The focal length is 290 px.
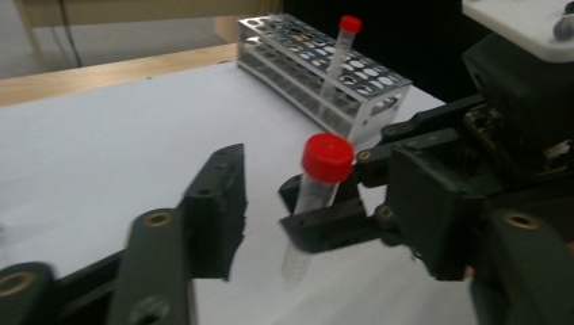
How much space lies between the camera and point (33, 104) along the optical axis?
0.330m

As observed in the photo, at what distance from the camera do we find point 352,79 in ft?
1.153

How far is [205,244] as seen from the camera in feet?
0.261

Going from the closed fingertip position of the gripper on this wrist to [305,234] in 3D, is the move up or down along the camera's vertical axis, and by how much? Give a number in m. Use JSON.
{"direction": "down", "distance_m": 0.030}

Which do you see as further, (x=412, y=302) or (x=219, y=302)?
(x=412, y=302)

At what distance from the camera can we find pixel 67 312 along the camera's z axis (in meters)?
0.061

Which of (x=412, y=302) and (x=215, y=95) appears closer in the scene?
(x=412, y=302)

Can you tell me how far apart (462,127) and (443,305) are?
0.165 metres

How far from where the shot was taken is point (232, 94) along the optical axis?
1.364 feet

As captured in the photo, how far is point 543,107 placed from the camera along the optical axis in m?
0.104

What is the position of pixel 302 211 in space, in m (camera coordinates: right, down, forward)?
(0.008, 0.024, 0.143)

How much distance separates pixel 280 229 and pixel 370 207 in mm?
100

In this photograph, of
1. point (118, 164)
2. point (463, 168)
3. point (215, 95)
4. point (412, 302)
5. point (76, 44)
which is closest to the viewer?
point (463, 168)

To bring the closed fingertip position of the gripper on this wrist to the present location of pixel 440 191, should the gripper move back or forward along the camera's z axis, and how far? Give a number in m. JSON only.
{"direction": "back", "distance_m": 0.037}

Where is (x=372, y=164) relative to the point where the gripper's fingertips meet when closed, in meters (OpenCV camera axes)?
(0.037, -0.001, 0.047)

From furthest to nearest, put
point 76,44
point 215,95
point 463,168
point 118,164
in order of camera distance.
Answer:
point 76,44 > point 215,95 > point 118,164 > point 463,168

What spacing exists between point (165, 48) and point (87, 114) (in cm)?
185.3

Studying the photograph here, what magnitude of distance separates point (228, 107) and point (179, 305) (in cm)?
35.9

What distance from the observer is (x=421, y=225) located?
0.084 meters

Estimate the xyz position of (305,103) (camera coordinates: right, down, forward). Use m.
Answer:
(0.025, -0.079, 0.396)

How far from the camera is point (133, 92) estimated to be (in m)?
0.379

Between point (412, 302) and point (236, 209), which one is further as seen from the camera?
point (412, 302)

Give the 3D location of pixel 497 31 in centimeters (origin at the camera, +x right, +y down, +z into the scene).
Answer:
(8.1, -5.0, 11.2)

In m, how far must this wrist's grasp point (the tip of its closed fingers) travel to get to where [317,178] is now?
0.016

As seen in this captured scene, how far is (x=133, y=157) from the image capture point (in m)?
0.298

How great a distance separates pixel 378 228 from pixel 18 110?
39.5 centimetres

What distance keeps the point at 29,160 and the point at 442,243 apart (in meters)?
0.346
